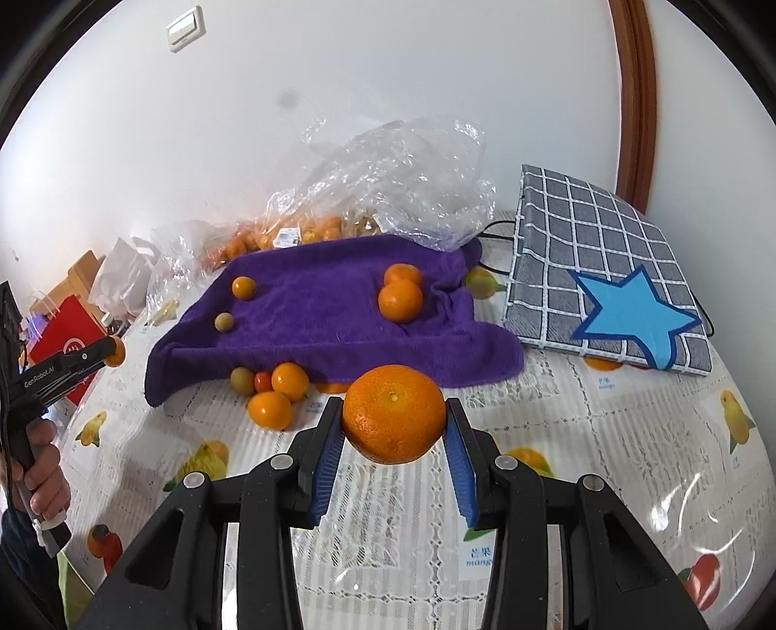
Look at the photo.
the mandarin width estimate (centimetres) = 4
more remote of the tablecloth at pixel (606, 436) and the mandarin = tablecloth
